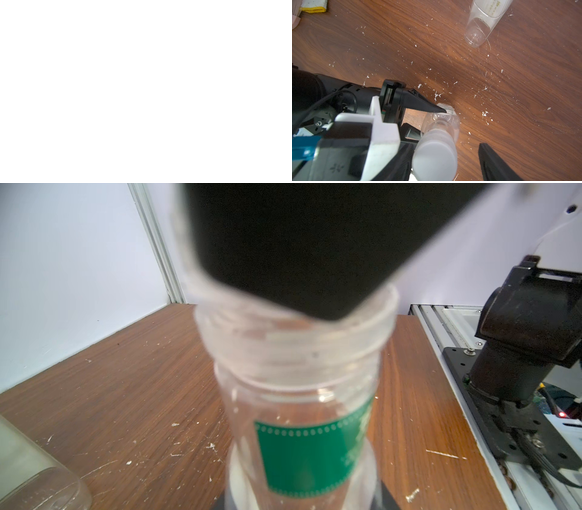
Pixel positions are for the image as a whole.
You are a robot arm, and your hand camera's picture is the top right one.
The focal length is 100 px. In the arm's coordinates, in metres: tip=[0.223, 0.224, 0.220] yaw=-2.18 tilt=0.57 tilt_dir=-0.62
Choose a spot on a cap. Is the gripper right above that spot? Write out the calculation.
Cap: pixel (434, 157)
Where the gripper would land: (442, 148)
Offset right in the picture ≈ -0.007 m
Offset up in the picture ≈ -0.002 m
Picture right, in the arm's axes = (cos(yaw), sin(yaw)) = (cos(-2.18), sin(-2.18)) = (-0.572, -0.820)
Picture up, in the arm's axes = (-sin(yaw), cos(yaw)) = (0.820, -0.572)
Move = offset right * picture right + offset up * picture up = -0.007 * (-0.572, -0.820) + (-0.002) * (0.820, -0.572) = (0.002, 0.007) m
Goal = tip + move = (0.223, 0.224) + (0.002, 0.007) = (0.225, 0.231) m
Length of the move = sqrt(0.002^2 + 0.007^2) = 0.007 m
Lined up (within 0.02 m)? 0.007 < 0.02, so yes
